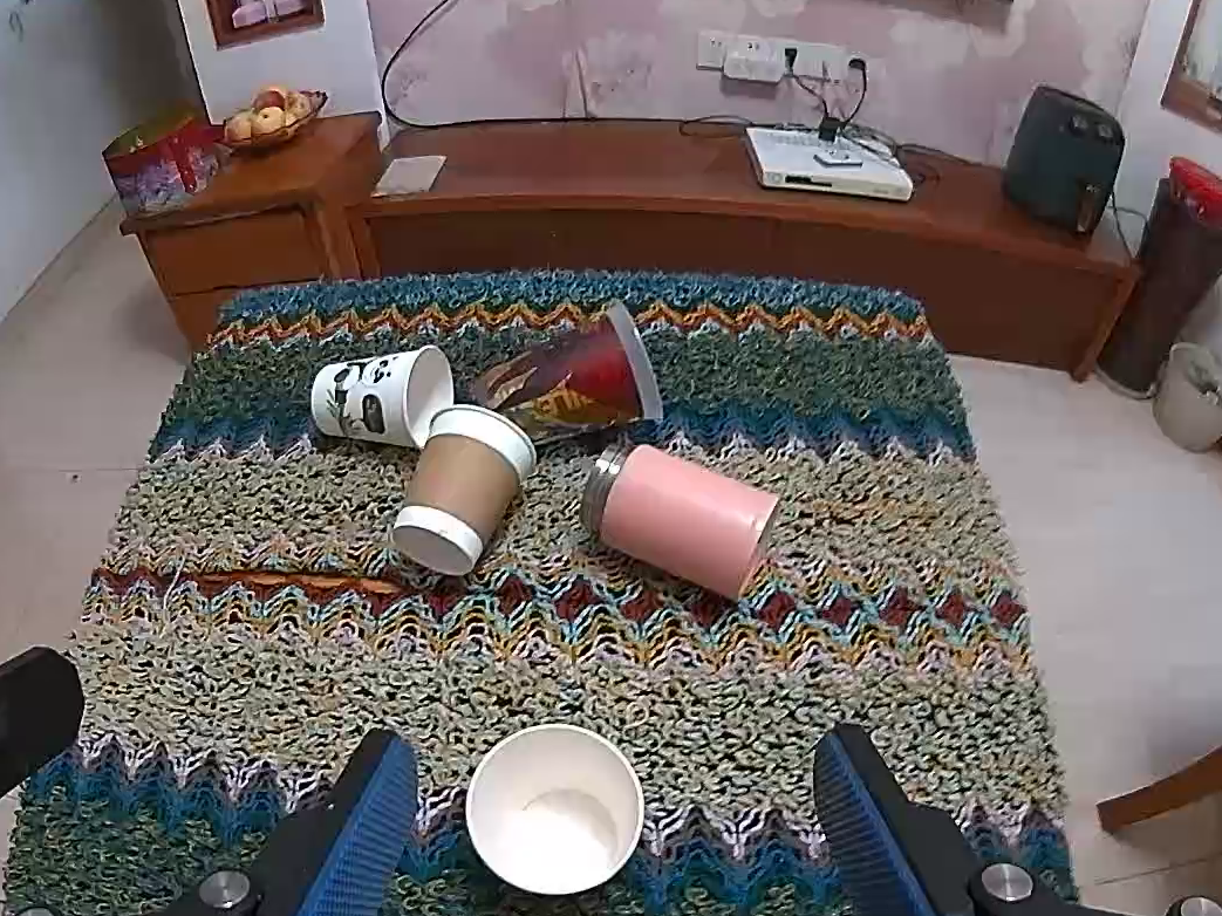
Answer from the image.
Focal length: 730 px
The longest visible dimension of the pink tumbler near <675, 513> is 10.8 centimeters.
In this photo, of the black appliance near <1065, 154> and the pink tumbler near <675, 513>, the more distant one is the black appliance.
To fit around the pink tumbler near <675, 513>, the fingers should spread 6.2 centimeters.
